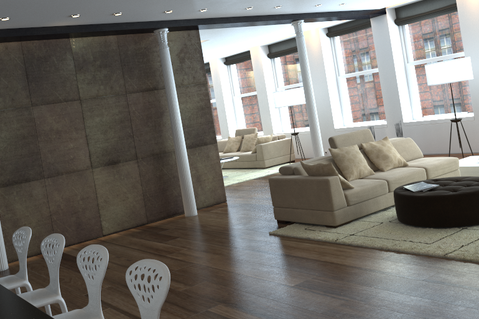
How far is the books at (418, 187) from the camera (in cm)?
591.5
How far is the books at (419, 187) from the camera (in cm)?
591.4
